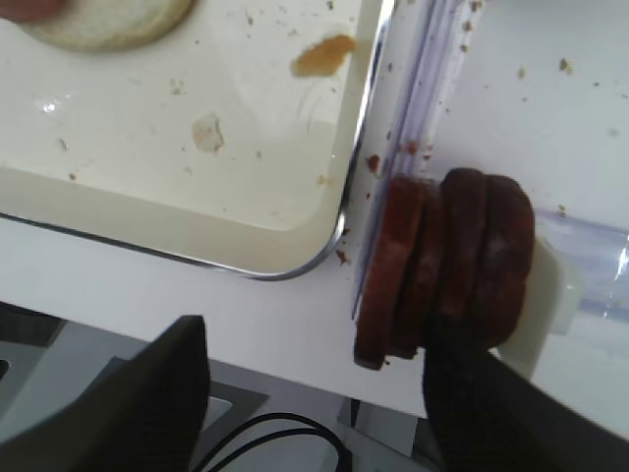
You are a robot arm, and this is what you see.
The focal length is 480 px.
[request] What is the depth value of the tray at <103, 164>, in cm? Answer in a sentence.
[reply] Relative to the camera, the tray at <103, 164> sits at a depth of 19.6cm.
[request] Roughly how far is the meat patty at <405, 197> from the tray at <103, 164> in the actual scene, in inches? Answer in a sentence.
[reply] The distance from the meat patty at <405, 197> to the tray at <103, 164> is 5.1in.
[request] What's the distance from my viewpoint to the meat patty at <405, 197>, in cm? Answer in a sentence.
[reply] The meat patty at <405, 197> has a depth from the camera of 13.0cm.
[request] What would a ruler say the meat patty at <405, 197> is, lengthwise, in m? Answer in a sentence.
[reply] Judging from the image, the meat patty at <405, 197> is about 0.054m long.
